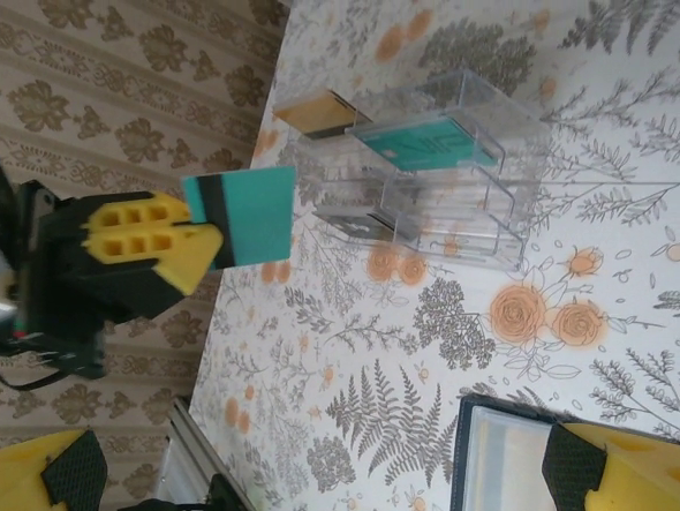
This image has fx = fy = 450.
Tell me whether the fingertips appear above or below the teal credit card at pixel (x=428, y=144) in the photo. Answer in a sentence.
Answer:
The fingertips appear below the teal credit card at pixel (x=428, y=144) in the photo.
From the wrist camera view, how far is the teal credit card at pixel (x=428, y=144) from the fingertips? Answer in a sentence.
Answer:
The gap between the jaw tips and the teal credit card at pixel (x=428, y=144) is about 248 millimetres.
